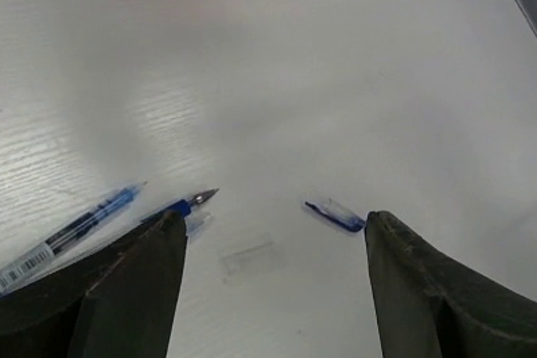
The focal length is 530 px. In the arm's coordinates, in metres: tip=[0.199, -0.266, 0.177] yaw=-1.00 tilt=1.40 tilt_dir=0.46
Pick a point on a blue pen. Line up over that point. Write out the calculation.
Blue pen: at (11, 277)
Going straight down, the gripper lands at: (122, 320)
Gap right in the picture ~ -0.057 m
Gap up in the picture ~ 0.014 m
Picture right, in the arm's axes = (cos(yaw), sin(yaw)) = (cos(-1.00), sin(-1.00)) = (0.540, -0.841)
Picture up, in the arm's axes = (-sin(yaw), cos(yaw)) = (0.841, 0.540)
Move = gap right * picture right + gap up * picture up = -0.057 * (0.540, -0.841) + 0.014 * (0.841, 0.540) = (-0.019, 0.055) m
Goal = tip + move = (0.199, -0.266) + (-0.019, 0.055) = (0.180, -0.211) m
Length of the move = sqrt((-0.019)**2 + 0.055**2) = 0.058 m
Lined up before moving (within 0.02 m)? 0.058 >= 0.02, so no
